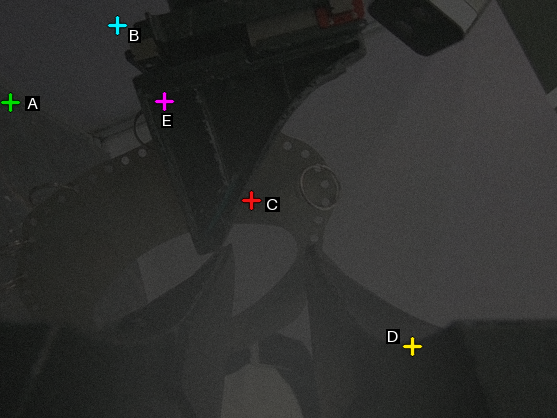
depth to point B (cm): 62.2
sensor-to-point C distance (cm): 18.6
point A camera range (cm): 57.3
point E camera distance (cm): 15.9
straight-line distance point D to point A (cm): 70.6
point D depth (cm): 4.2
